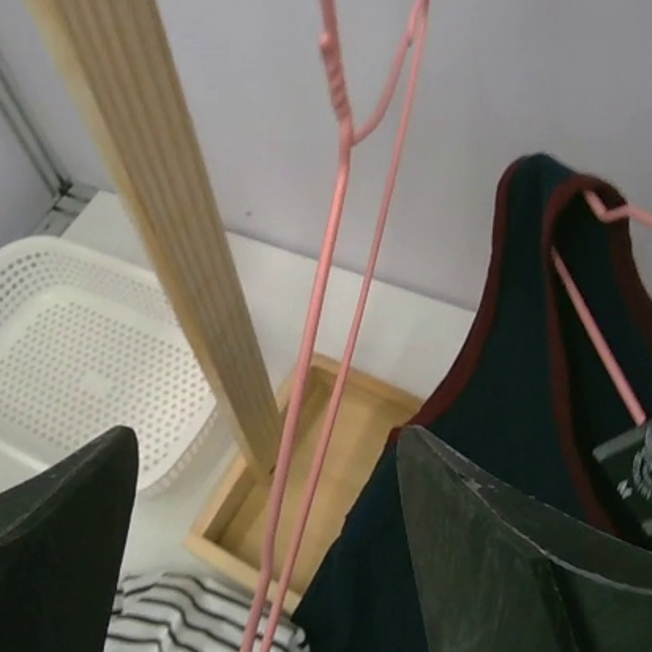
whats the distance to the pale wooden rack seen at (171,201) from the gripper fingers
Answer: 18.4 centimeters
